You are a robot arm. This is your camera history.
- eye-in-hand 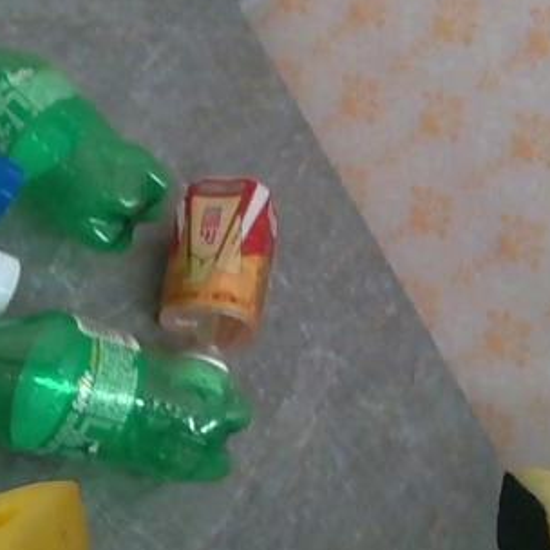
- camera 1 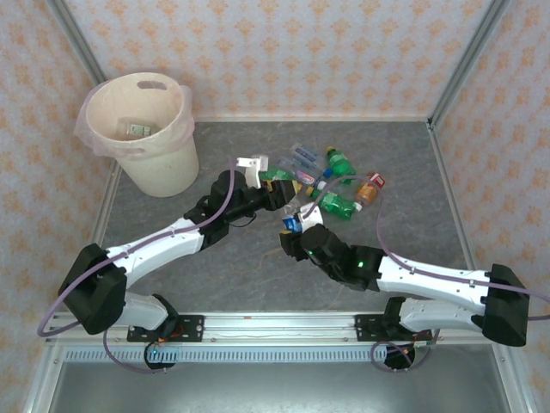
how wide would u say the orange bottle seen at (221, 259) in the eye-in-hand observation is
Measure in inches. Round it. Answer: 2
